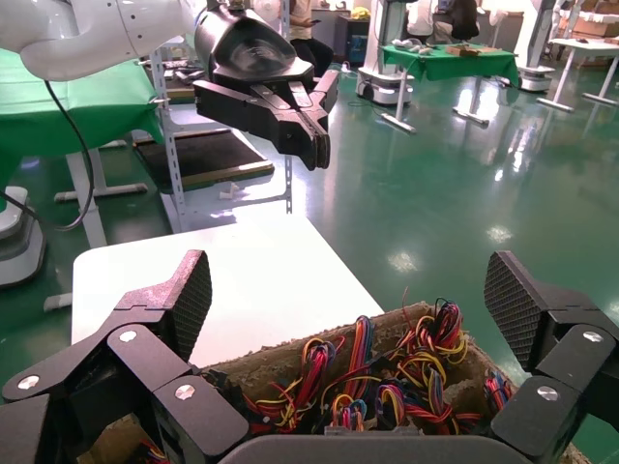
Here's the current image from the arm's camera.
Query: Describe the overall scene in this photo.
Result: This is an indoor workspace with a shiny green floor, where robotic equipment stands among tables, some covered in green cloth. In the foreground, black gripper fingers frame a container of tangled, colorful wires beside a white surface. A white robot arm with a black gripper reaches in from the upper left, and people are partly visible in the background.
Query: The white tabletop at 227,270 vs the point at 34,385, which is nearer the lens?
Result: The point at 34,385
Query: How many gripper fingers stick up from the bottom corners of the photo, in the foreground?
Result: Two.
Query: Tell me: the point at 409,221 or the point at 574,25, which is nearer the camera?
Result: The point at 409,221
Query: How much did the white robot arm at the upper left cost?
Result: The photo can't tell us that.
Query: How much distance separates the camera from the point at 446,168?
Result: About 2.8 m
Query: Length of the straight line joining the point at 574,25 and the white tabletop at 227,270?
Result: About 4.8 m
